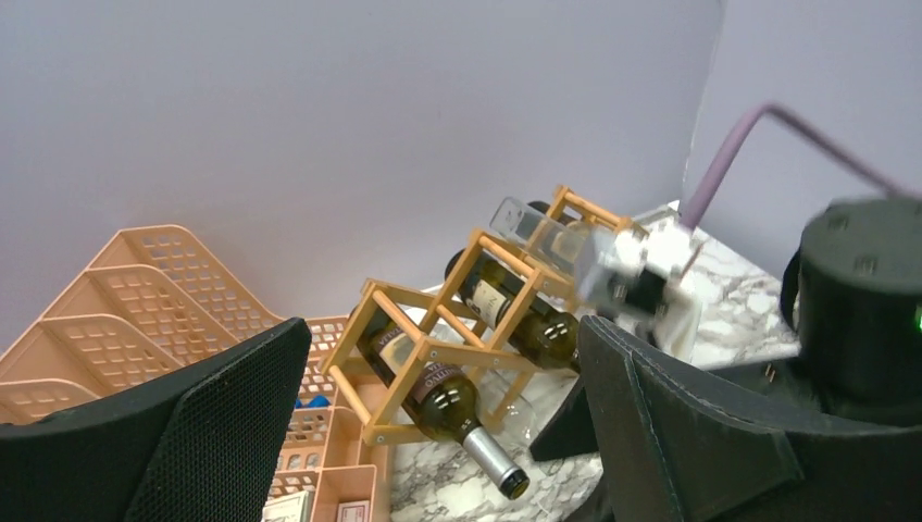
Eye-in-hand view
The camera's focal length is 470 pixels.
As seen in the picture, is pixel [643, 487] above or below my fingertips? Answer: below
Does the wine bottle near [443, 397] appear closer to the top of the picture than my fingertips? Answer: no
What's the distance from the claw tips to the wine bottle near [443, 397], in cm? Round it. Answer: 35 centimeters
